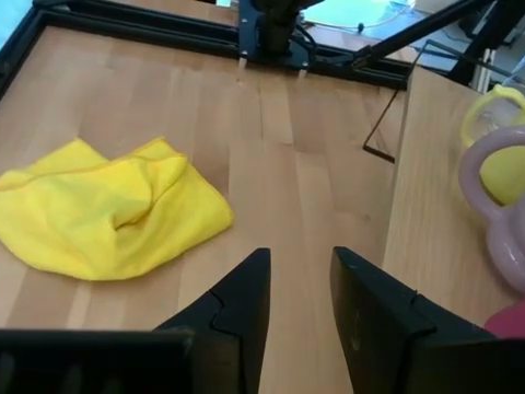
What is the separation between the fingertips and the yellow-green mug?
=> 25.8 centimeters
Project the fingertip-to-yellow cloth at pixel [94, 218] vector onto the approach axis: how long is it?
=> 20.1 centimeters
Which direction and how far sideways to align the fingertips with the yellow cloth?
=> 17.1 centimeters left
